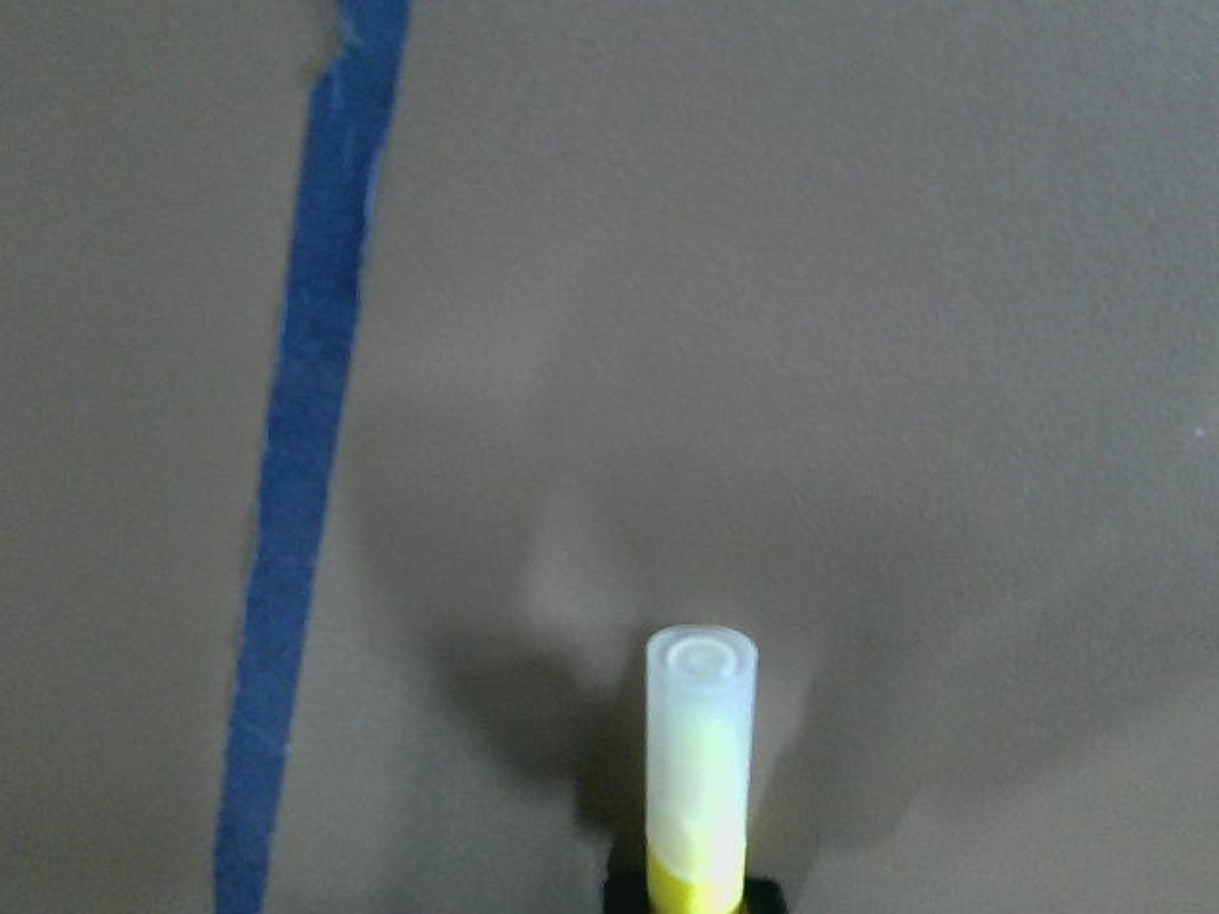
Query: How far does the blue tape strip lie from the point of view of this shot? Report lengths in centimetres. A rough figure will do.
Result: About 11 cm.
